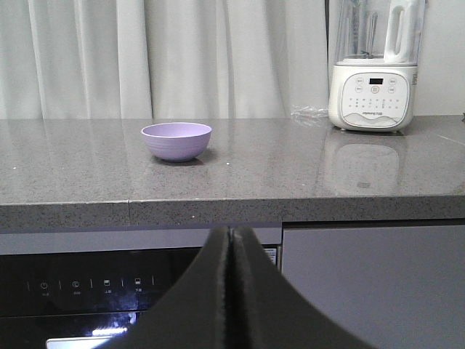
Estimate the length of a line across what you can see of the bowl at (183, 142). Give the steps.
Actual size ≈ 11.4 cm
Edge pixels: (145, 142), (208, 142)
Size in pixels = 208 - 145 = 63 px
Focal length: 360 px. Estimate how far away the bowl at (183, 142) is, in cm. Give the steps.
Distance from the camera = focal length * actual size / size in pixels = 360 * 11.4 / 63 = 65.1 cm
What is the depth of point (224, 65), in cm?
110.6
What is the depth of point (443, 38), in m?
1.11
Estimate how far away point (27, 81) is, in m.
1.08
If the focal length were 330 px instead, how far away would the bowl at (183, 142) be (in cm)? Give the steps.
Distance from the camera = focal length * actual size / size in pixels = 330 * 11.4 / 63 = 59.7 cm
